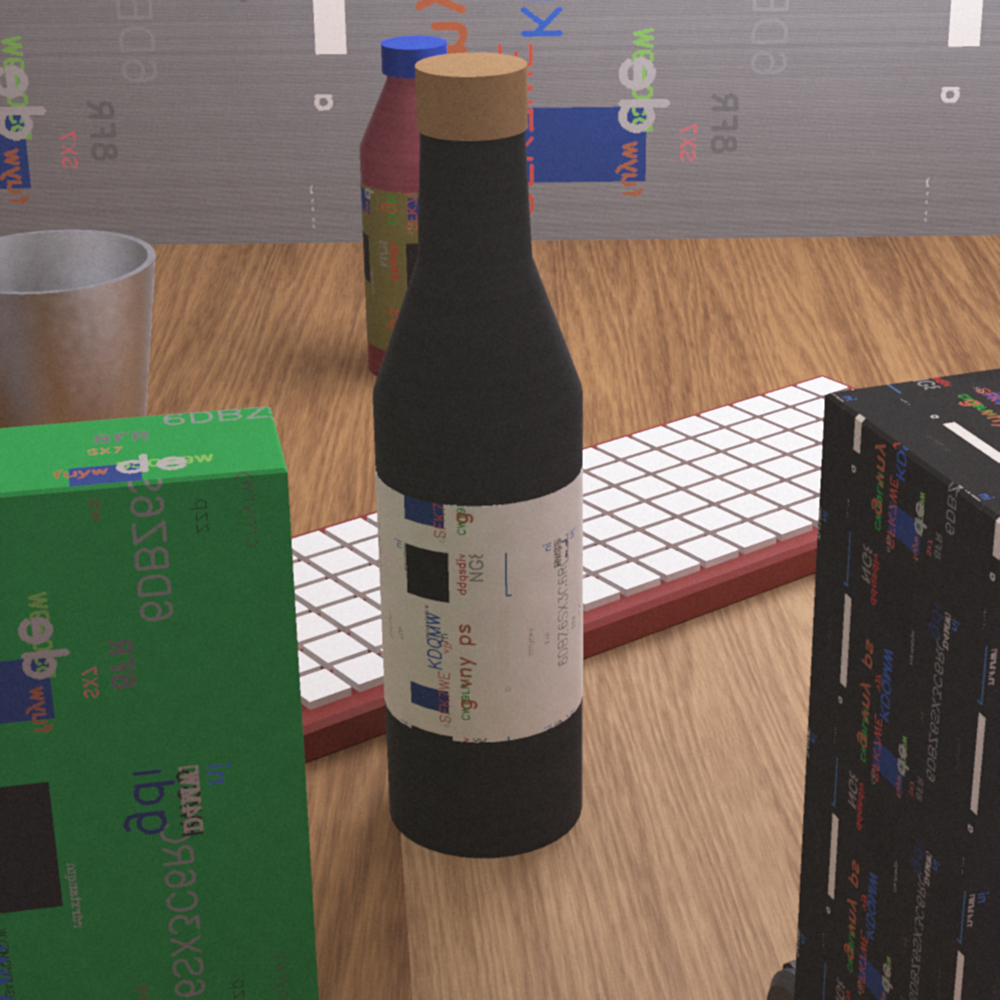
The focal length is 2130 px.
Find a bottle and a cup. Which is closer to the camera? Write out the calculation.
Bottle: at (479, 494), depth ≈ 58.7 cm
Cup: at (74, 329), depth ≈ 83.5 cm
Compare the depths: 58.7 < 83.5
Answer: bottle
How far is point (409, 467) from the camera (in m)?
0.591
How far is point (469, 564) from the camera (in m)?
0.596
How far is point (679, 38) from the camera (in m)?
1.164
